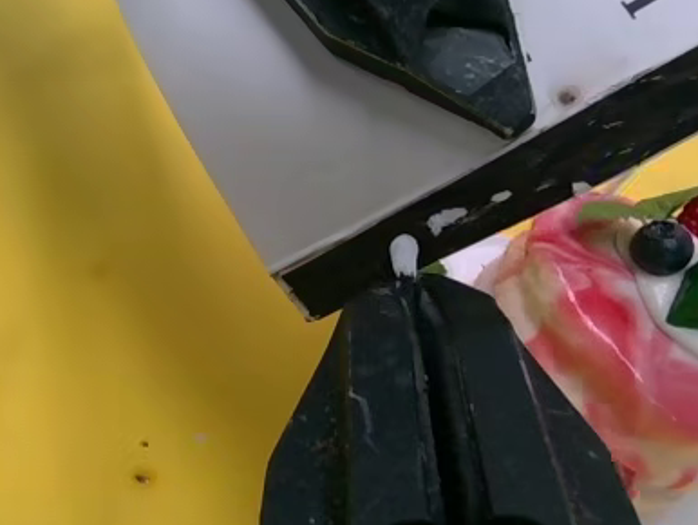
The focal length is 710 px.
Q: How far off is the match near (x=404, y=257) from whoever took this picture (meters)? Round it.
A: 0.11
Q: How far off is point (x=154, y=482) from whoever took this picture (meters)? Round it.
A: 0.17
Q: How far off is point (x=449, y=100) from whoever took this picture (meters)? Round it.
A: 0.10
Q: How far off is point (x=621, y=314) from whoever took this picture (meters)? Round it.
A: 0.17
Q: How far off is point (x=612, y=295) from whoever took this picture (meters)? Round it.
A: 0.17
Q: How far off is point (x=679, y=78) from whoever took this picture (meters)? Round it.
A: 0.10
Q: Does point (x=568, y=505) appear closer to the camera than point (x=510, y=134) in this picture?
A: Yes.
